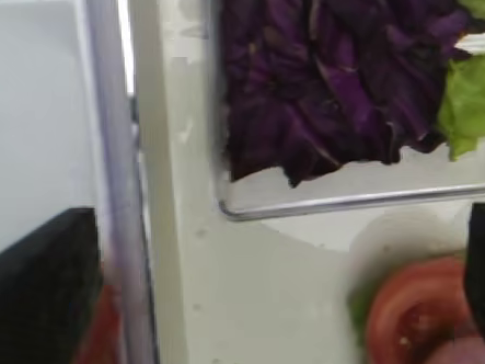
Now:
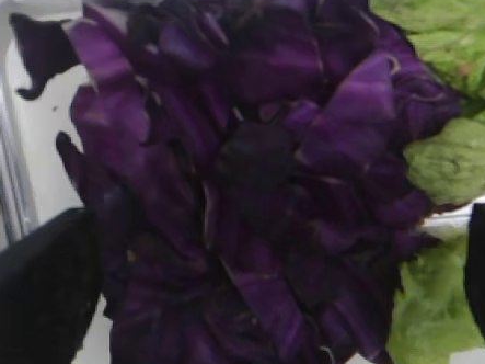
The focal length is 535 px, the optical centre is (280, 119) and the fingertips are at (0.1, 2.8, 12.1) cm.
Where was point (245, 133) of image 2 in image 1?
out of view
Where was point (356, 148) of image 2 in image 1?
out of view
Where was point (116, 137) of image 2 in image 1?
out of view
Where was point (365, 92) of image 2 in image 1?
out of view
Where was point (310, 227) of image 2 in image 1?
[384, 29]
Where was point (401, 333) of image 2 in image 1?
[451, 103]
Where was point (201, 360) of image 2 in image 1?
[297, 133]
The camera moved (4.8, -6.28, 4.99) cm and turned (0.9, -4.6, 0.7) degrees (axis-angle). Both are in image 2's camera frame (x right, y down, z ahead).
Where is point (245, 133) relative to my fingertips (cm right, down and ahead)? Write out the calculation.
Match in image 1: out of view, so can't triangulate
Estimated depth ~ 14.7 cm
Right of the camera = (x - centre x) * depth / focal length = (245 - 280) * 14.7 / 535 = -1.0 cm
Down from the camera = (y - centre y) * depth / focal length = (133 - 119) * 14.7 / 535 = 0.4 cm
From the fingertips = (right, down, depth) - fingertips = (-1.0, 0.4, 14.7) - (0.1, 2.8, 12.1) = (-1.1, -2.4, 2.6) cm
Would closing now pinch that exact spot? no
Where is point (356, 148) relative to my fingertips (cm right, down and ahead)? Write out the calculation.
Match in image 1: out of view, so can't triangulate
Estimated depth ~ 14.7 cm
Right of the camera = (x - centre x) * depth / focal length = (356 - 280) * 14.7 / 535 = 2.1 cm
Down from the camera = (y - centre y) * depth / focal length = (148 - 119) * 14.7 / 535 = 0.8 cm
From the fingertips = (right, down, depth) - fingertips = (2.1, 0.8, 14.7) - (0.1, 2.8, 12.1) = (2.0, -2.0, 2.6) cm
Would closing now pinch that exact spot? no
